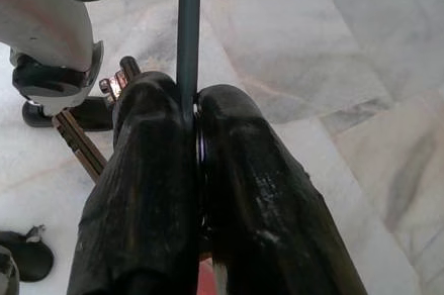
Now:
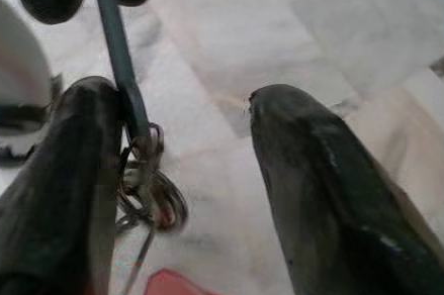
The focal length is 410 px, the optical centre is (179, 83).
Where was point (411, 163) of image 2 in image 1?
[435, 169]
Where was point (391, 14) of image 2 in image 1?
[435, 16]
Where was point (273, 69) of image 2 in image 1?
[306, 59]
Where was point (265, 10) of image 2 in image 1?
out of view
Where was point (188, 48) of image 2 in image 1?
[223, 30]
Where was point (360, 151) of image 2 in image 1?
on the gripper
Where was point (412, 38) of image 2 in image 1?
out of view
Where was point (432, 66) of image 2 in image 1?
out of view
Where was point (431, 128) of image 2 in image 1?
out of view
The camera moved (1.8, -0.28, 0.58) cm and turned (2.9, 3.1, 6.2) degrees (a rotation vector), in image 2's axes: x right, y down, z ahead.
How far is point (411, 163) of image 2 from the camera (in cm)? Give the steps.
In image 1: (435, 169)
Lens distortion: small
With the camera's turn undone = (435, 169) rotated by (-2.9, -3.1, -6.2) degrees = (416, 161)
Disparity in x = 416 - 411 = 5 px, too small to triangulate
Depth ≈ 90.8 cm
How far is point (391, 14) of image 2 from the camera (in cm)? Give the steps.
In image 1: (435, 16)
Lens distortion: small
With the camera's turn undone = (435, 16) rotated by (-2.9, -3.1, -6.2) degrees = (396, 14)
Disparity in x = 396 - 391 = 5 px, too small to triangulate
Depth ≈ 106.0 cm
